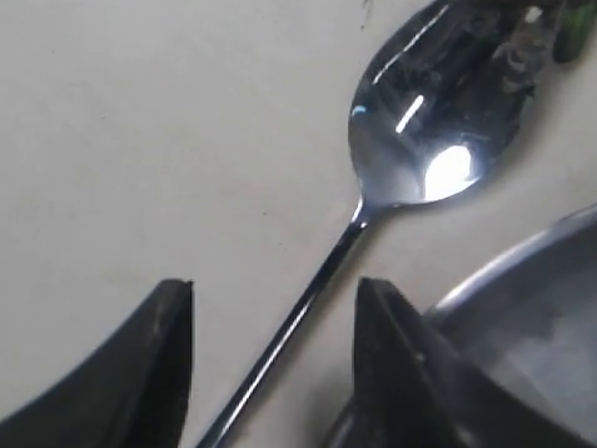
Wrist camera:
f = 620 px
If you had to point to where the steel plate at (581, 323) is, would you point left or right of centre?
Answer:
Right.
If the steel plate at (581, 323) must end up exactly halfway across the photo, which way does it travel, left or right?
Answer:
Left.
